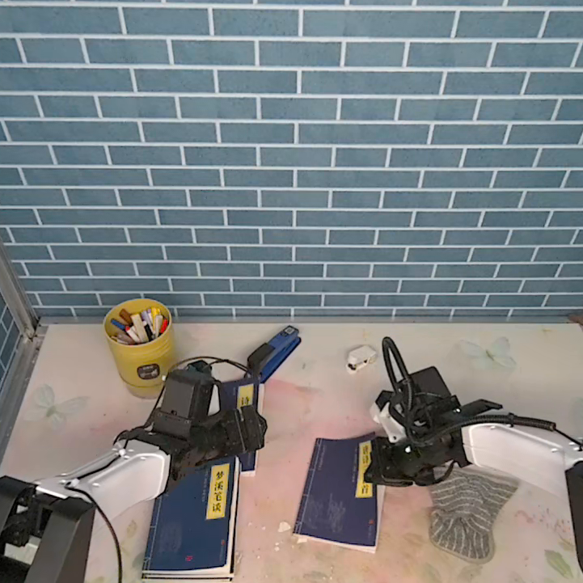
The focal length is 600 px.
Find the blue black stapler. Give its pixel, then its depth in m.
(266, 358), 1.119 m
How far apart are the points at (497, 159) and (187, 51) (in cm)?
52.5
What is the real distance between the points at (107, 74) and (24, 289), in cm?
49.4
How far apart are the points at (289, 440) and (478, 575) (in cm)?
37.3
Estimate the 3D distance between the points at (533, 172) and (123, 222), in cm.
72.6
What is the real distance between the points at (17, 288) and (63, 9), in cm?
53.7
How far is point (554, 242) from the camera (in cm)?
112.1
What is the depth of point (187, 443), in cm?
72.6
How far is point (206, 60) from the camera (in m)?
0.869
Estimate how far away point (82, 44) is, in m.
0.852
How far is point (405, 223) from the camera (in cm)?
109.1
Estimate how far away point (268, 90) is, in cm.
90.6
